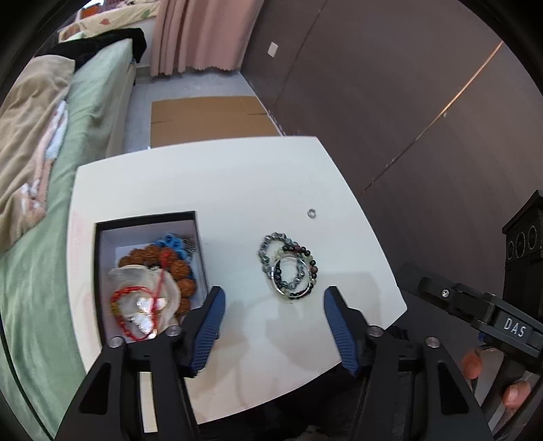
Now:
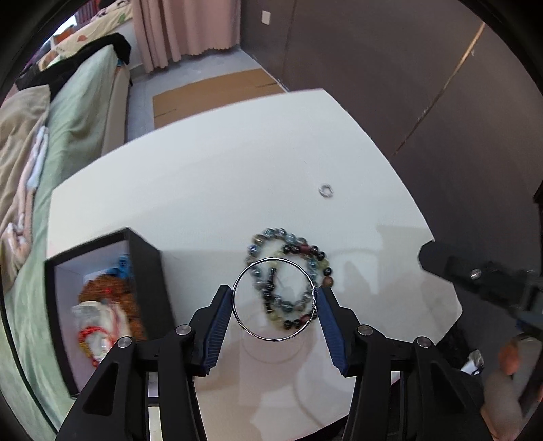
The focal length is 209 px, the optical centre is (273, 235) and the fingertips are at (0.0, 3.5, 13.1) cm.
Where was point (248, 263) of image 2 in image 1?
[260, 254]
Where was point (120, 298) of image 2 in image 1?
[173, 262]
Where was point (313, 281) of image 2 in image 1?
[301, 270]
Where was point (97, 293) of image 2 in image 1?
[147, 258]
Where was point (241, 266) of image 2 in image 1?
[255, 255]
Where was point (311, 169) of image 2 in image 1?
[302, 197]
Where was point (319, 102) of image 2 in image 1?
[312, 150]
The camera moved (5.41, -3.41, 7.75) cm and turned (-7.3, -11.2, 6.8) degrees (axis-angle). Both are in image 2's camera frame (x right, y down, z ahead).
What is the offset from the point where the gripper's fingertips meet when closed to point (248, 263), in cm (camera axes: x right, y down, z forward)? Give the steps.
Same point in image 1: (260, 254)
Lens distortion: small
With the camera's turn undone = (260, 254) rotated by (7.3, 11.2, -6.8) degrees = (302, 226)
Shift in x = 302 - 248 = 54 px
Pixels from centre = 302 - 273 = 29 px
Depth = (focal length * move right - pixels from centre * move ahead) / shift = (209 * 5.41 - 29 * 7.75) / 54 = (1130.69 - 224.75) / 54 = 905.94 / 54 = 16.8 cm
Right of the camera = (x - centre x) * depth / focal length = (248 - 273) * 16.8 / 209 = -2.0 cm
Down from the camera = (y - centre y) * depth / focal length = (263 - 235) * 16.8 / 209 = 2.3 cm
From the fingertips = (right, down, depth) - fingertips = (-2.0, 2.3, 16.8) - (0.0, 3.5, 13.1) = (-2.0, -1.2, 3.7) cm
If I closed now, would that point be between the fingertips? no
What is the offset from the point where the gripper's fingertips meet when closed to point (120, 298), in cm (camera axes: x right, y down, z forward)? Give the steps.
Same point in image 1: (173, 262)
Lens distortion: too large to triangulate
Depth by eye ≈ 11.5 cm
Right of the camera ≈ -10.8 cm
Down from the camera ≈ 4.4 cm
From the fingertips = (right, down, depth) - fingertips = (-10.8, 4.4, 11.5) - (0.0, 3.5, 13.1) = (-10.8, 0.9, -1.6) cm
If I closed now, would that point be between the fingertips? no
